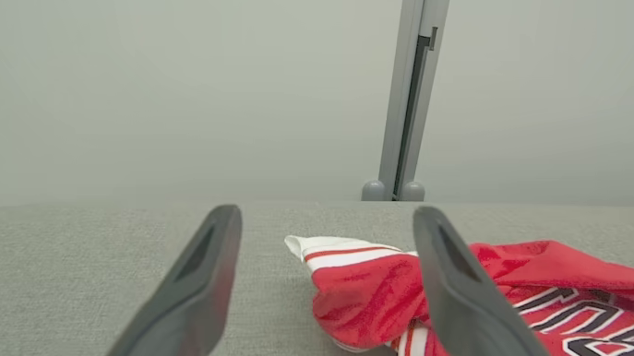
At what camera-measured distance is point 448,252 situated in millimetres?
87

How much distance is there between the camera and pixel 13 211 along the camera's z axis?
1.562 ft

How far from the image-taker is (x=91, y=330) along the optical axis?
30.2 centimetres

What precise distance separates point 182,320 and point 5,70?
0.789 metres

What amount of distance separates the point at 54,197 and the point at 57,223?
41.4 centimetres

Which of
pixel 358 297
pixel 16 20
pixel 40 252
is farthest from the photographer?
pixel 16 20

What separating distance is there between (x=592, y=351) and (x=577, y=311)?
0.034 metres

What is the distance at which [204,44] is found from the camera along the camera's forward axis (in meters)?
0.682

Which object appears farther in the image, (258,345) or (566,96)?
(566,96)

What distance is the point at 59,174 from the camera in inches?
30.70

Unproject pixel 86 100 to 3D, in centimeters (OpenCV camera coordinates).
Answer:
(-35.6, -12.2, 72.1)

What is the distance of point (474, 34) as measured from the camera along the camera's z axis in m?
0.676

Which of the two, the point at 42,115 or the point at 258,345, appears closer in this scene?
the point at 258,345

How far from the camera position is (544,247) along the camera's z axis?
11.85 inches

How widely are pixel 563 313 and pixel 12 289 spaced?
1.236 feet

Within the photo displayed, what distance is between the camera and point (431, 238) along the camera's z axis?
91 millimetres

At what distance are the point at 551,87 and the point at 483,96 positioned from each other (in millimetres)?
112

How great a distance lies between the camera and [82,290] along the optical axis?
338 mm

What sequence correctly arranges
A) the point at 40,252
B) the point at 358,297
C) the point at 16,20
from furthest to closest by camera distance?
the point at 16,20, the point at 40,252, the point at 358,297

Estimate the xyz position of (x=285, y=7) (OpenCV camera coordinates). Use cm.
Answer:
(-4.3, -24.6, 65.9)

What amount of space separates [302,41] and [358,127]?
16.4 centimetres

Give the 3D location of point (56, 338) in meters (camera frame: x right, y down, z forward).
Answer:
(-0.167, 0.104, 0.296)
